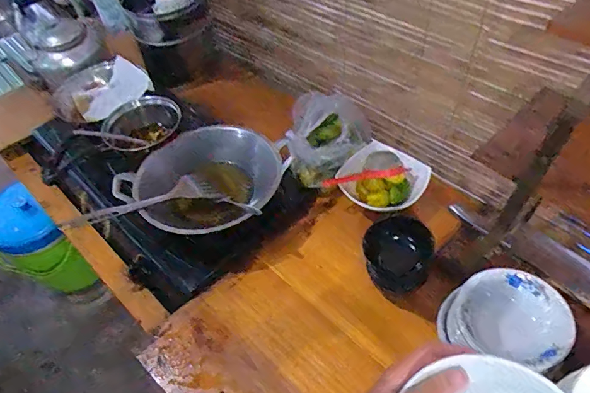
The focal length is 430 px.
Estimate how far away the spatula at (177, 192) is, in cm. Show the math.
Edge pixels: (57, 226), (217, 192)
Actual size ≈ 32.0 cm
Size in the image = √((217 - 57)² + (226 - 192)²) = 164 px
Depth = focal length × actual size / size in the image = 430 × 32.0 / 164 = 83.9 cm
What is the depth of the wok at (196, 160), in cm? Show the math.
Edge pixels: (149, 223), (275, 143)
Actual size ≈ 30.5 cm
Size in the image = √((275 - 149)² + (223 - 143)²) = 149 px
Depth = focal length × actual size / size in the image = 430 × 30.5 / 149 = 88.0 cm
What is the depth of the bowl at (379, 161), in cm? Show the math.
Edge pixels: (345, 161), (420, 198)
Actual size ≈ 17.2 cm
Size in the image = √((420 - 345)² + (198 - 161)²) = 84 px
Depth = focal length × actual size / size in the image = 430 × 17.2 / 84 = 88.0 cm
